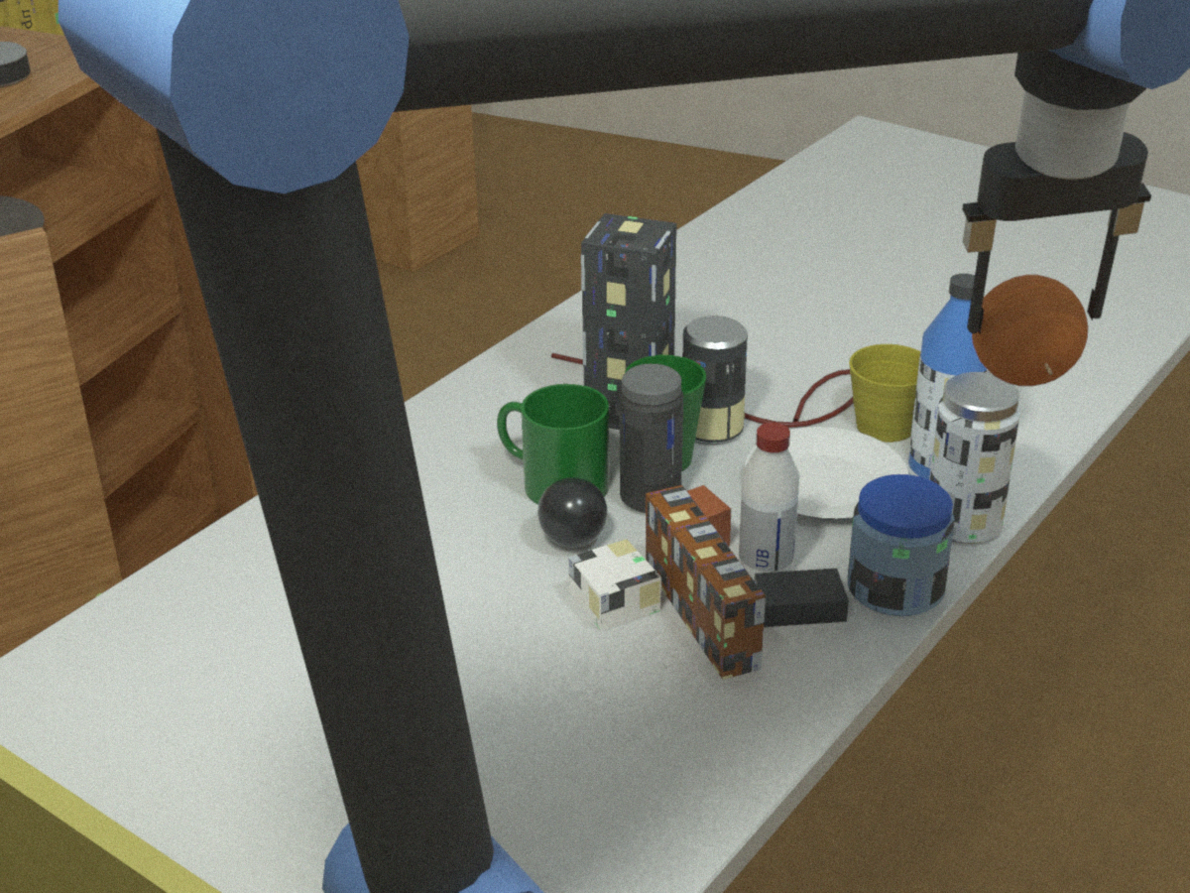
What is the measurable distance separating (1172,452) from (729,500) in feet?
5.53

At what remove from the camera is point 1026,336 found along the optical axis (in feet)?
3.78

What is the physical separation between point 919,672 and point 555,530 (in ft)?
3.80

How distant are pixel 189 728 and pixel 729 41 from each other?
796mm

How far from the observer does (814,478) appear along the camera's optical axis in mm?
1618

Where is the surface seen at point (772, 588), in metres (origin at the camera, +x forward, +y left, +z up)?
(1.437, -0.159, -0.127)

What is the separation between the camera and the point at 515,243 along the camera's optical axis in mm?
3766

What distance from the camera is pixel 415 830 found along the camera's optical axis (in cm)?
95.0

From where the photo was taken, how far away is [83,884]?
3.539 feet

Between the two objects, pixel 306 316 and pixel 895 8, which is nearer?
pixel 306 316

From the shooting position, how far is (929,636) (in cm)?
142.8

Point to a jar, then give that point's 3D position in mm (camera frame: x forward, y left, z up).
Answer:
(900,545), at (1392, -265, -86)

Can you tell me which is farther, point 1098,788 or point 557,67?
point 1098,788

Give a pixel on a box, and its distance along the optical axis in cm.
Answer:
(626,300), 161.7 cm

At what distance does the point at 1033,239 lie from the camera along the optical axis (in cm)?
207.6

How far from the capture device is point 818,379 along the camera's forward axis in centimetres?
178.9

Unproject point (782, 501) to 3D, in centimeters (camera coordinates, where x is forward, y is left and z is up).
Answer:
(143.3, -16.8, -4.9)

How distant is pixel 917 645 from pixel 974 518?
0.16 m

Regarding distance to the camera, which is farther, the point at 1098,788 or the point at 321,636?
the point at 1098,788
